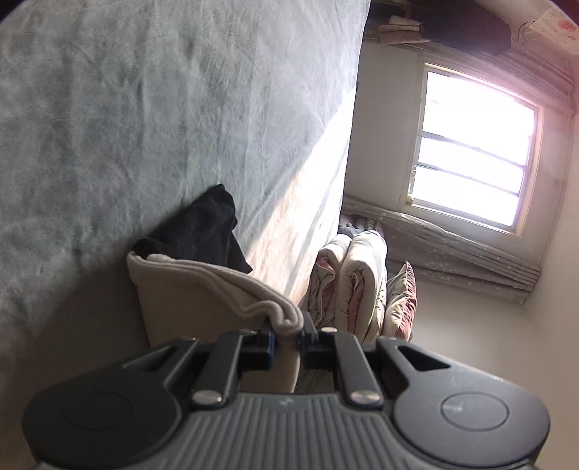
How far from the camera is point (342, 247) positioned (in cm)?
116.6

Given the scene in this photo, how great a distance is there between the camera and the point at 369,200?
2337 millimetres

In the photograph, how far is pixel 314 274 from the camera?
3.393ft

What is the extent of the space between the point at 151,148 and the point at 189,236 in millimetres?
84

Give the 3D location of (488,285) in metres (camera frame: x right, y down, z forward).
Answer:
(2.025, 0.312, 2.124)

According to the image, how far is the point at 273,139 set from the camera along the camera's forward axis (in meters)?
0.398

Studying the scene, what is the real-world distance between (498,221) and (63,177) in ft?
9.875

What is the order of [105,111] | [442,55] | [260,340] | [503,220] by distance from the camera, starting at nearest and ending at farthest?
[260,340]
[105,111]
[442,55]
[503,220]

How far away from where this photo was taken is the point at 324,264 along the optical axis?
1.026 meters

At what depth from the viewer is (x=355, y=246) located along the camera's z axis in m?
1.162

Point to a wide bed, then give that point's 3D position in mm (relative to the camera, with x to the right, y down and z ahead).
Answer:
(145, 127), at (-103, -94, 164)

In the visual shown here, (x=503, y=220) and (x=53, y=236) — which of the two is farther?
(x=503, y=220)

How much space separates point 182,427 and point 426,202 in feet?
8.666

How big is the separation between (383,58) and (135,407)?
8.448ft

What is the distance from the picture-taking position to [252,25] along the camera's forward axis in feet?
0.772

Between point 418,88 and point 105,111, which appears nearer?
point 105,111

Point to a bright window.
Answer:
[478, 152]

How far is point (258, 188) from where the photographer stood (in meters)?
0.389

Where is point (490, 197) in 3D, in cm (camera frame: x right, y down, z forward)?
(199.9, -55.9, 204.1)
